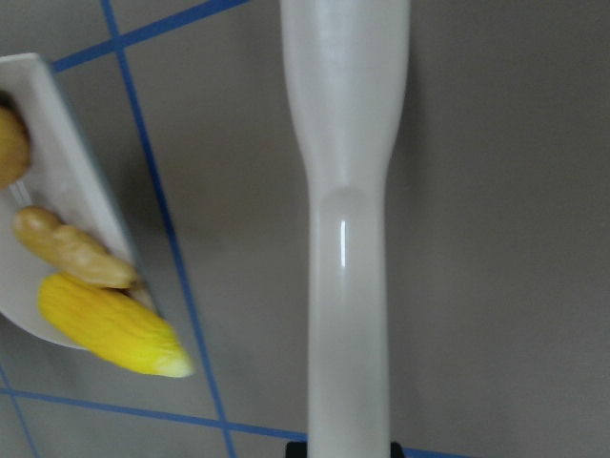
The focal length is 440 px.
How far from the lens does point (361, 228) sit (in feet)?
0.507

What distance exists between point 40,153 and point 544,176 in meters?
0.344

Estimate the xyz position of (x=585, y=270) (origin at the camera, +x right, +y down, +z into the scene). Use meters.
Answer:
(0.185, 0.028, 0.291)

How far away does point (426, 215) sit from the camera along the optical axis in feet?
1.053

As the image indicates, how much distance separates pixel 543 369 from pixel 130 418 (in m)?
0.476

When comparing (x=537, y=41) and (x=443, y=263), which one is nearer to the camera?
(x=537, y=41)

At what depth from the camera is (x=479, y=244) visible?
12.30 inches

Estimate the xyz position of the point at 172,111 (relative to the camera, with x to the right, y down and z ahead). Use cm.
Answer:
(-11.6, -10.0, 38.0)

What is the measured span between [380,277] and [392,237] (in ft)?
0.615

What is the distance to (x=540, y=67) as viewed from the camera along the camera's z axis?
26.5 centimetres

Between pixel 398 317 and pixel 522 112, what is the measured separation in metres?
0.176

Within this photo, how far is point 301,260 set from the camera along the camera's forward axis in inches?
14.70

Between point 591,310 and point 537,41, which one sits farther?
point 591,310

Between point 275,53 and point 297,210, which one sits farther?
point 297,210

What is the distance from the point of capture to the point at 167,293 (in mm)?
453

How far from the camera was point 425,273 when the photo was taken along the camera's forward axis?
0.335 meters

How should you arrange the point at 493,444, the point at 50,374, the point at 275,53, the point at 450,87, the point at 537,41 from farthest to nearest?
1. the point at 50,374
2. the point at 493,444
3. the point at 275,53
4. the point at 450,87
5. the point at 537,41

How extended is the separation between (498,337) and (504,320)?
0.016 m

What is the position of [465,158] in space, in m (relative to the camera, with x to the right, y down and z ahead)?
(0.108, -0.046, 0.298)

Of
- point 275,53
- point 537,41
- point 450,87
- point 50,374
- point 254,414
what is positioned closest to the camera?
point 537,41

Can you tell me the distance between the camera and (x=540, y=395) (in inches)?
12.98

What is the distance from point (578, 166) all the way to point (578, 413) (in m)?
0.184

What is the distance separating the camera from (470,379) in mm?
349
